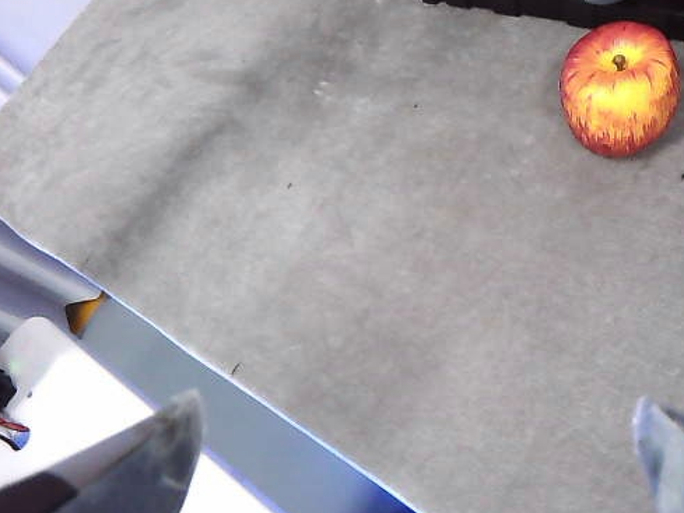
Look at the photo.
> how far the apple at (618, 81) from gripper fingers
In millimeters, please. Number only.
291
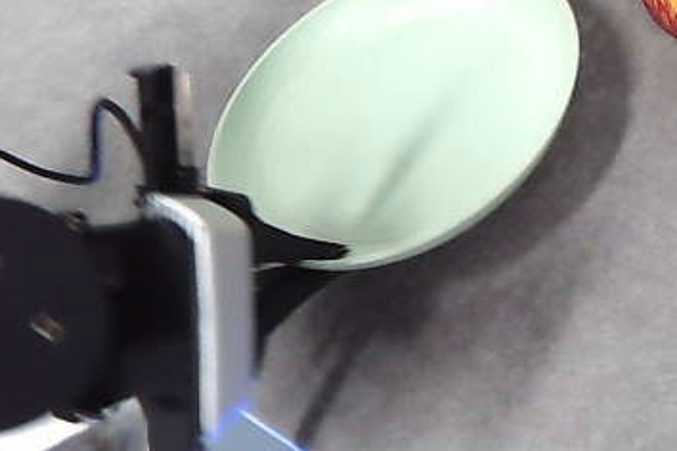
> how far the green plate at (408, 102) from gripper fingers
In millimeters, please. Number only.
336
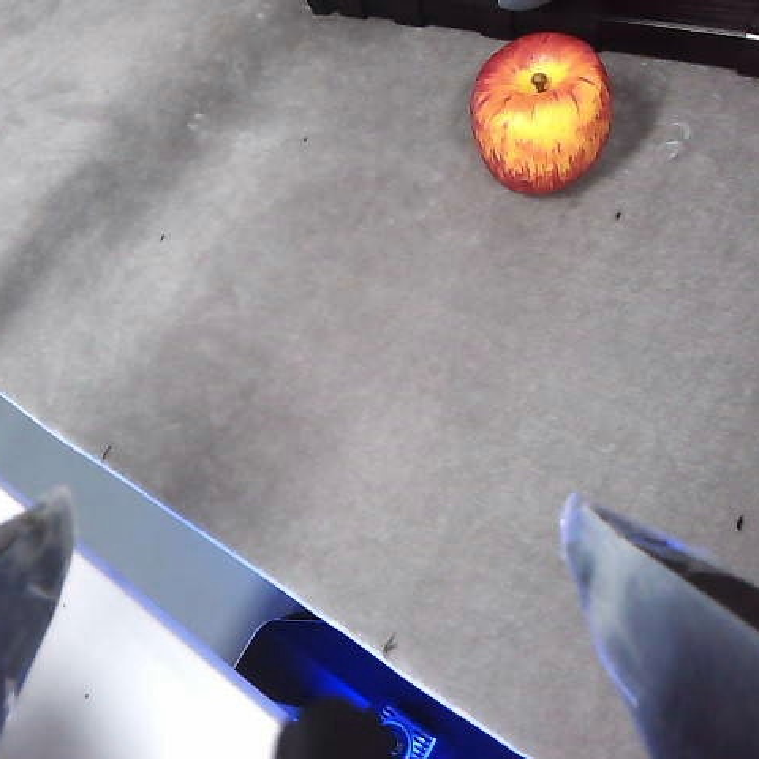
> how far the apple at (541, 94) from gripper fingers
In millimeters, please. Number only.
285
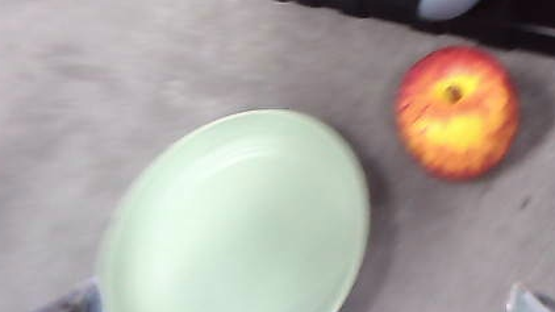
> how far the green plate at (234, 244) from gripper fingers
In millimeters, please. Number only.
293
